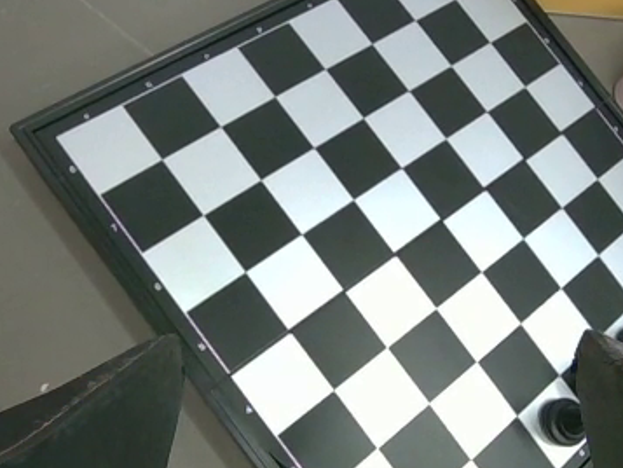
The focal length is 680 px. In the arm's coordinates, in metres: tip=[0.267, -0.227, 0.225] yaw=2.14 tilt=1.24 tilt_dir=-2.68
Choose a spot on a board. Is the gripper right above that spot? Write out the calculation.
Board: pixel (381, 203)
Where the gripper would land: (259, 439)
Gap right in the image ≈ 0.057 m
Gap up in the image ≈ 0.126 m
Image right, in the arm's axes = (cos(yaw), sin(yaw)) = (cos(2.14), sin(2.14)) = (-0.539, 0.842)
Image up, in the arm's axes = (-sin(yaw), cos(yaw)) = (-0.842, -0.539)
Move = gap right × image right + gap up × image up = 0.057 × (-0.539, 0.842) + 0.126 × (-0.842, -0.539) = (-0.137, -0.020) m
Target = tip + move = (0.267, -0.227) + (-0.137, -0.020) = (0.130, -0.247) m
Length of the move = √((-0.137)² + (-0.020)²) = 0.138 m
Lined up (within 0.02 m)? 0.138 ≥ 0.02, so no
